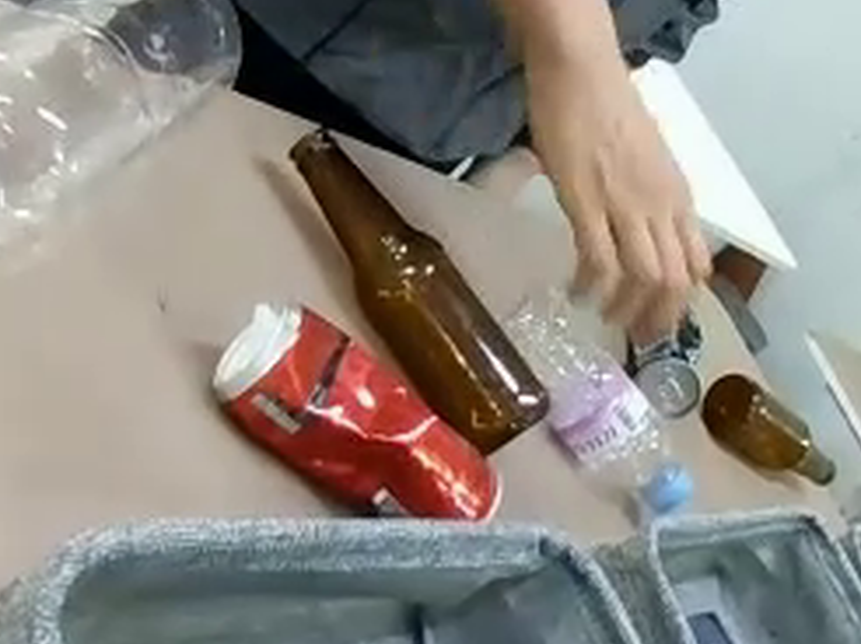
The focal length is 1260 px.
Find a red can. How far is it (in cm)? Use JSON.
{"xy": [306, 386], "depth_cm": 49.8}
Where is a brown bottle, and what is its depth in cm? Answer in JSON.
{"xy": [446, 341], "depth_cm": 62.1}
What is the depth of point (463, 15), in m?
0.774
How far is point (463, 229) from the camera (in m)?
0.819
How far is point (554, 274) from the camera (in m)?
0.912
